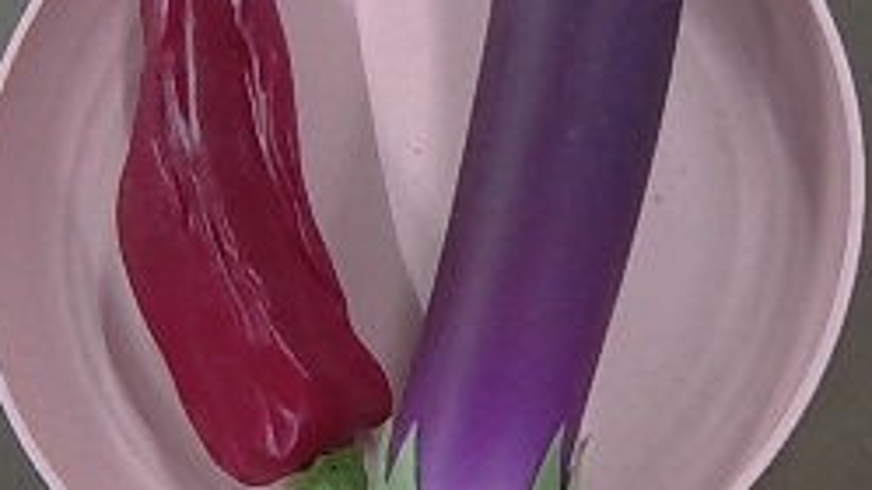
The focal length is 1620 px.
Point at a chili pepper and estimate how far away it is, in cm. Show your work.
Pixel: (278, 383)
Opposite edges: (118, 220), (299, 166)
Size in the image = √((299 - 118)² + (220 - 166)²) = 189 px
Actual size ≈ 4.0 cm
Distance = focal length · actual size / size in the image = 1620 · 4.0 / 189 = 34.3 cm
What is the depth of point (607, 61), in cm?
32.0
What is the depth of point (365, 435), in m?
0.353
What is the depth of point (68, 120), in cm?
38.0
